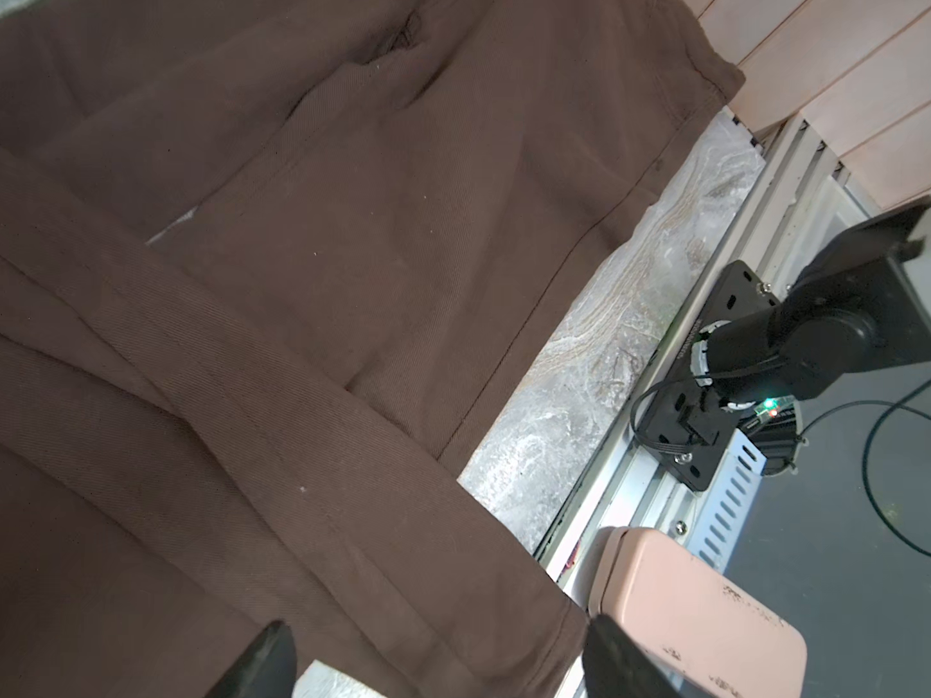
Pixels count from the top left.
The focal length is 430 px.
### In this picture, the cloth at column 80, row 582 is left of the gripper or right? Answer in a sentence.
For alignment with the cloth at column 80, row 582, the direction of travel is left.

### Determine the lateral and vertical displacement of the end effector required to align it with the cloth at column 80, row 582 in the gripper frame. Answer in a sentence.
The in-plane displacement from the gripper axis to the cloth at column 80, row 582 amounts to 6.9 inches to the left and 3.3 inches down.

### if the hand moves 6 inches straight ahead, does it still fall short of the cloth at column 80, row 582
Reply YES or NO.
NO.

